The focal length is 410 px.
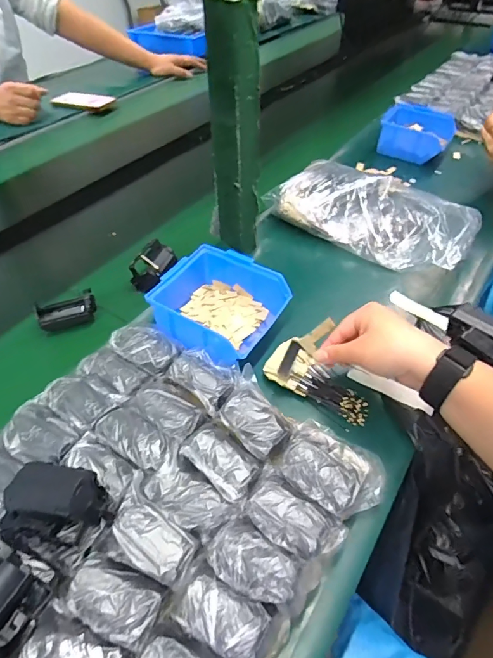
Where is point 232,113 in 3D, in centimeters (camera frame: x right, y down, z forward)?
(-1.6, -24.6, 47.2)

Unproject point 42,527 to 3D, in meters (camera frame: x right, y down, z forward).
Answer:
(-0.153, 0.149, 0.311)

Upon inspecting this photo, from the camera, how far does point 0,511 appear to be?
0.334 metres

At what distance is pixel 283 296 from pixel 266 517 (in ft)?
0.881

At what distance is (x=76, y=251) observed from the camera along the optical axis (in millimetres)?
1020

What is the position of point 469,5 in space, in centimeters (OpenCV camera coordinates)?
(100.7, -145.8, 186.5)

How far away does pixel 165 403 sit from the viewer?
0.403 m

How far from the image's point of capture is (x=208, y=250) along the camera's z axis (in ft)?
1.774

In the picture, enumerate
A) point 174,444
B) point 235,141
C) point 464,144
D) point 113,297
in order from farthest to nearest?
1. point 464,144
2. point 113,297
3. point 235,141
4. point 174,444

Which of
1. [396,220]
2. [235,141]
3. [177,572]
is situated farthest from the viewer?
[396,220]

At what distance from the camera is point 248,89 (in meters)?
0.462

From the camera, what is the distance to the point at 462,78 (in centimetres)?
108.6

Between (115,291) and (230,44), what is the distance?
337 mm

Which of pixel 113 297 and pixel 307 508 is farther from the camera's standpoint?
pixel 113 297

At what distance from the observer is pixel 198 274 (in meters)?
0.561

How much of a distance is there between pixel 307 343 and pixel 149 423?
180 mm

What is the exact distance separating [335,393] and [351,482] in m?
0.119

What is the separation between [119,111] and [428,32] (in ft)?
4.992

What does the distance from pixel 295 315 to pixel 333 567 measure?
0.303 meters

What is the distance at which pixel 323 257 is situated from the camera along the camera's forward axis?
2.148ft

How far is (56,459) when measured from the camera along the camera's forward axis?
0.369 meters

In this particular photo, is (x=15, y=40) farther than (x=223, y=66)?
Yes

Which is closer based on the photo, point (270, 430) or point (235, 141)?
point (270, 430)
